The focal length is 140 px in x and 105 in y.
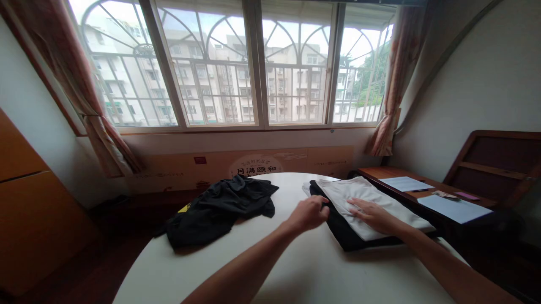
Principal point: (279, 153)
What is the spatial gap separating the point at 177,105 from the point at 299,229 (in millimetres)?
1488

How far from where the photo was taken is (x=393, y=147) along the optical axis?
1577 mm

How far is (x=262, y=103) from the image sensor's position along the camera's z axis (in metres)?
1.30

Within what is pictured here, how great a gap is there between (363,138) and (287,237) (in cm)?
176.7

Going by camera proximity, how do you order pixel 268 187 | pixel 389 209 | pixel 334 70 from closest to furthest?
pixel 389 209 < pixel 268 187 < pixel 334 70

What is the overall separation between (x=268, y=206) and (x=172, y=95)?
1394 millimetres

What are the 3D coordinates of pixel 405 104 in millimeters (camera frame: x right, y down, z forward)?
(1343, -692, 1446)

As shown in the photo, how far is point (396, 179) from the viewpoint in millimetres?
1189

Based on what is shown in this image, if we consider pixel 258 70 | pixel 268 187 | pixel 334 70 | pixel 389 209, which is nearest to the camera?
pixel 389 209

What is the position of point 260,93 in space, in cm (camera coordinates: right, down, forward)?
(-17.8, -73.4, 125.2)

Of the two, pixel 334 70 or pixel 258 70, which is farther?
pixel 334 70

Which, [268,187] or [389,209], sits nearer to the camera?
[389,209]

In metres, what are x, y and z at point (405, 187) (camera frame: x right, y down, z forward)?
(0.973, 0.360, 1.043)

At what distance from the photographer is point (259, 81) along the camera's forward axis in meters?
1.22

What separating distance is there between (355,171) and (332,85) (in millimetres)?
1224

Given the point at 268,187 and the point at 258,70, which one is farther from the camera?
the point at 258,70

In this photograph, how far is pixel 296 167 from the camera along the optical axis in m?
1.60

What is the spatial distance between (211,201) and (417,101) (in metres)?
2.06

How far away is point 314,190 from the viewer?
0.56 metres

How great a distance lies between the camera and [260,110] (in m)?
1.31

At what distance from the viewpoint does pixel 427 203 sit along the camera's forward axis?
86.3cm

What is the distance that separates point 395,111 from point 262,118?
140.6 centimetres

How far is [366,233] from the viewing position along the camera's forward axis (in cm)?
34.1
